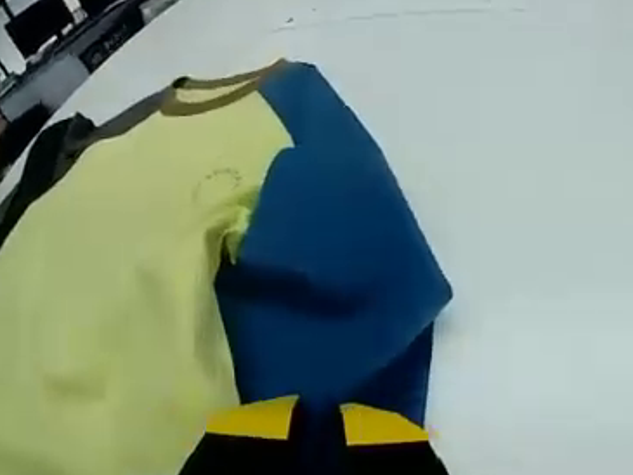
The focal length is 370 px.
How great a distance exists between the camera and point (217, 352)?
5.57 inches

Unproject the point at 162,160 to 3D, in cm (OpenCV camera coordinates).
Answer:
(-11.8, -5.9, 25.7)

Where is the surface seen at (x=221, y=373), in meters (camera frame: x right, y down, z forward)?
(-0.038, 0.055, 0.137)

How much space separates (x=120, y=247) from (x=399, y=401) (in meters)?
0.19

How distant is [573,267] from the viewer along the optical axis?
12.8 cm

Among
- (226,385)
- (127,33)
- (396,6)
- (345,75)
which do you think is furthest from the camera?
(127,33)

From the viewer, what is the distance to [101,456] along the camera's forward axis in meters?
0.13

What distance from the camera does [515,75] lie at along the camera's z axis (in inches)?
8.33

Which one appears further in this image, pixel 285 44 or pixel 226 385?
pixel 285 44

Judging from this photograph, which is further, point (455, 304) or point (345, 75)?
point (345, 75)

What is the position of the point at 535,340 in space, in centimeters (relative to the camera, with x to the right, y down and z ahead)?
(8.3, 3.9, 11.8)

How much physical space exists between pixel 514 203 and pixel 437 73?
0.13m

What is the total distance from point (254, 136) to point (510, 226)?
0.17 m

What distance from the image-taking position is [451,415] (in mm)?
113

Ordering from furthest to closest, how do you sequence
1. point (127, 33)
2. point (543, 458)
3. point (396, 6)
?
point (127, 33) > point (396, 6) > point (543, 458)

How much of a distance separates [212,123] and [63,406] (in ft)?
0.74

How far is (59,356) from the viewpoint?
0.17 m

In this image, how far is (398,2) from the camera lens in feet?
1.11

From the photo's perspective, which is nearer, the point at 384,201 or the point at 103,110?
the point at 384,201

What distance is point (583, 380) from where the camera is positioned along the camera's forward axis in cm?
10.2

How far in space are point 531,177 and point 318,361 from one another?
136 millimetres

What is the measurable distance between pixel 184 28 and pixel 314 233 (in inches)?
22.45

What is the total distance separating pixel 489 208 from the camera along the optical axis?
158 millimetres
